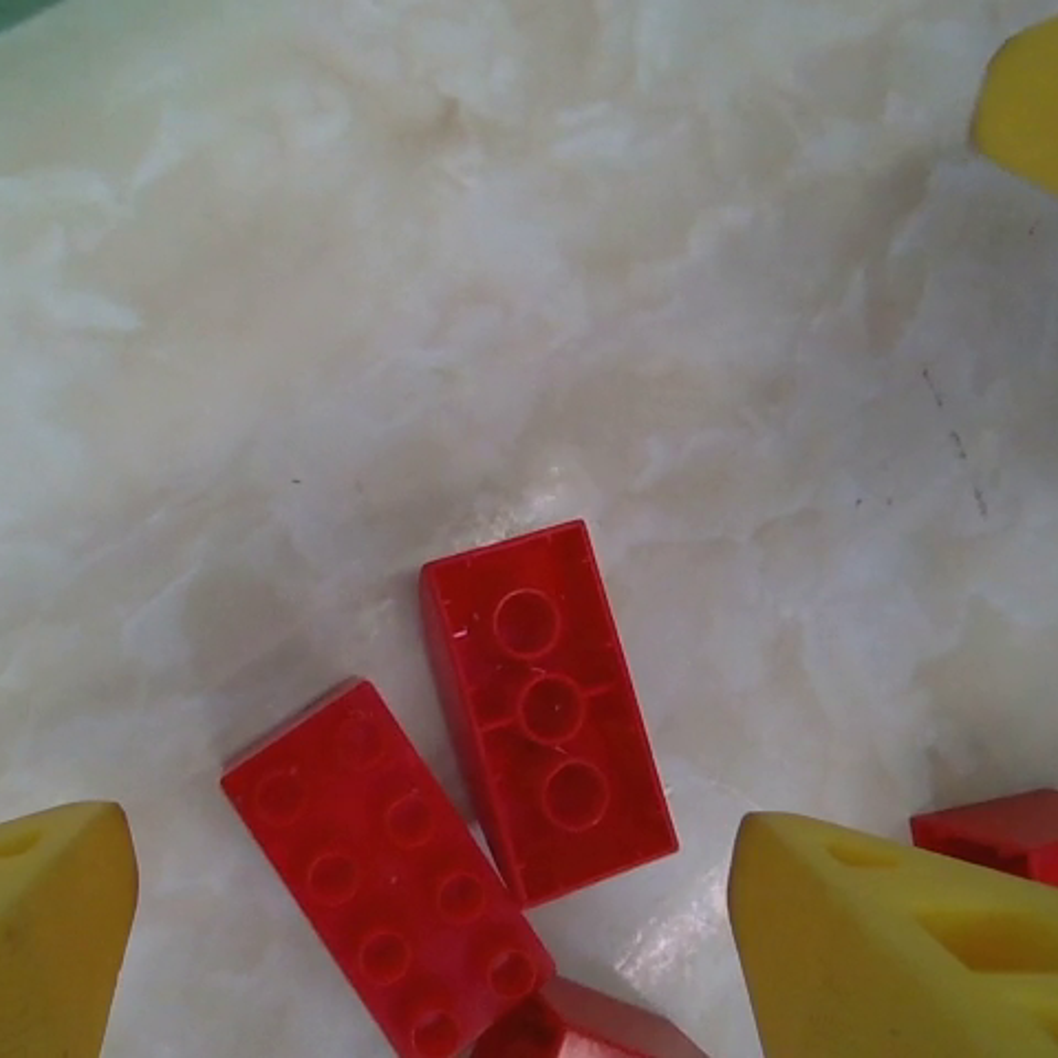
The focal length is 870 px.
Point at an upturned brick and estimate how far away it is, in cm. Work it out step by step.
Position in the image: (549, 710)
Edge pixels: (492, 545), (593, 883)
Span in the image = √((593 − 492)² + (883 − 545)²) = 353 px
Actual span ≈ 6.4 cm
Distance = focal length × actual span / span in the image = 870 × 6.4 / 353 = 15.8 cm
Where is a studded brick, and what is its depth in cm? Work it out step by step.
Position in the image: (386, 867)
Edge pixels: (313, 929), (465, 827)
Span in the image = √((465 − 313)² + (929 − 827)²) = 183 px
Actual span ≈ 3.1 cm
Distance = focal length × actual span / span in the image = 870 × 3.1 / 183 = 14.7 cm
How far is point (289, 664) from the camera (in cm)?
17.1
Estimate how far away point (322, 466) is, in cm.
17.7
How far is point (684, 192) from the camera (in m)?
0.200
